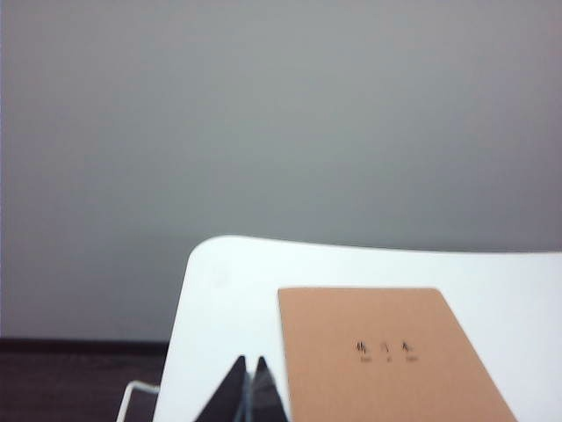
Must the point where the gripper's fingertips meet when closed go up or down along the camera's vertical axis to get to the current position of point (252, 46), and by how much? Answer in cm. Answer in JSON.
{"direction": "up", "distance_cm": 31.7}

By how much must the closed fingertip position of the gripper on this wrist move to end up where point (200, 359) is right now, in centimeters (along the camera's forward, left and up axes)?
(25.2, 6.7, -9.0)

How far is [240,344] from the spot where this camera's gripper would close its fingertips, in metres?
0.283

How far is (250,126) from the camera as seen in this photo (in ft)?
2.483

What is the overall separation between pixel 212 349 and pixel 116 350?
91.6 centimetres

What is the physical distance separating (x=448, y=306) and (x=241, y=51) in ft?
1.688

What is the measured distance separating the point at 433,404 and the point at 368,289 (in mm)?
136

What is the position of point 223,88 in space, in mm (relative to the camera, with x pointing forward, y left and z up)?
(713, 116, 221)

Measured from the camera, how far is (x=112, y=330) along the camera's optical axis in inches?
42.51

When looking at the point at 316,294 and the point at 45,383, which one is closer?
the point at 316,294

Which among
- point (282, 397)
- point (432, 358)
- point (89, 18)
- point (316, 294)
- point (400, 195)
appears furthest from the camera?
point (400, 195)

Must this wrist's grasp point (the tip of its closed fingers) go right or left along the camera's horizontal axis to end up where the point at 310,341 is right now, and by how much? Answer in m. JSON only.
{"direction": "right", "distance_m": 0.030}

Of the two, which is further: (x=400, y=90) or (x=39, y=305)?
(x=39, y=305)

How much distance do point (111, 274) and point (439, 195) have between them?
0.780 metres

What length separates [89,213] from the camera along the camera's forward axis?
0.861m

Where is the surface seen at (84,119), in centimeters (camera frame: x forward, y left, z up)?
(73.8, 37.5, 17.1)

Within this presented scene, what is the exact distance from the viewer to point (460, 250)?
947 mm

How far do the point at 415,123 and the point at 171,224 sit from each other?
1.814 feet

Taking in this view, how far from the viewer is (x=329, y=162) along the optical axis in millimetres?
806

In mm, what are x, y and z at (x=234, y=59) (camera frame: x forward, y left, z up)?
(685, 93, 262)

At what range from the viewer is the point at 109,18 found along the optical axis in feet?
2.111

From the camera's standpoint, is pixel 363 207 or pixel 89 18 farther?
pixel 363 207

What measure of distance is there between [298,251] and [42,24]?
56.0 centimetres

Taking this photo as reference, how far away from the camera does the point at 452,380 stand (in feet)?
1.139

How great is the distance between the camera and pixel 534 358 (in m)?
0.374

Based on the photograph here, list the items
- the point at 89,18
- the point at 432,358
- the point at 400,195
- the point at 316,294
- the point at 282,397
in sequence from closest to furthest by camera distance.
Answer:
the point at 282,397 → the point at 432,358 → the point at 316,294 → the point at 89,18 → the point at 400,195

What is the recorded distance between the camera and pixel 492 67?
70.8 centimetres
